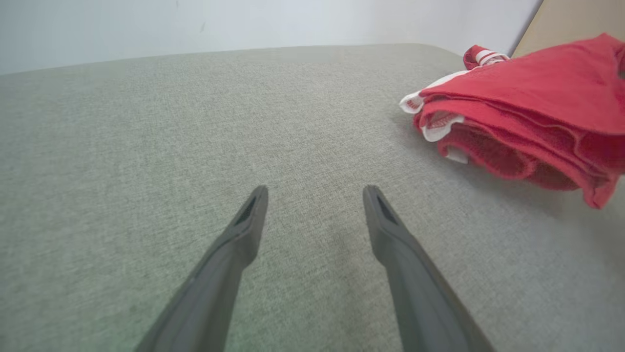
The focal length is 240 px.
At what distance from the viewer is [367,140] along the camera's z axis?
0.617 ft

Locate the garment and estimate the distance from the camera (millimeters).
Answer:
(527, 112), 145 millimeters

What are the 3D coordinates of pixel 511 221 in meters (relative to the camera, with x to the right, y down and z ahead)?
(0.140, 0.025, 0.161)

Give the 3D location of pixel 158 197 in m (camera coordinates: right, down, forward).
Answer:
(-0.083, 0.006, 0.126)

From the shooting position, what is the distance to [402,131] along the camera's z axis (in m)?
0.20

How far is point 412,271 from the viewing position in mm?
68

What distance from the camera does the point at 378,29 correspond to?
622 millimetres

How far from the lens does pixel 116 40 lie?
0.37m

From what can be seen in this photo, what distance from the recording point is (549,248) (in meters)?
0.15

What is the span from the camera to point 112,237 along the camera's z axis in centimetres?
10.8

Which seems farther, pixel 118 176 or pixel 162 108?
pixel 162 108

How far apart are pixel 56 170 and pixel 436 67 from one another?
430 mm

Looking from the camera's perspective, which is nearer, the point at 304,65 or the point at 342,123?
the point at 342,123

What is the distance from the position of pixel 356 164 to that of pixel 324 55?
0.700ft

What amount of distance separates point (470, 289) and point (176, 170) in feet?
0.59

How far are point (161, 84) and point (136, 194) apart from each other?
0.14m

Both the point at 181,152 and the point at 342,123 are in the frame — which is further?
the point at 342,123

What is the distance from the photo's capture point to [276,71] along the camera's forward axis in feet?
0.84
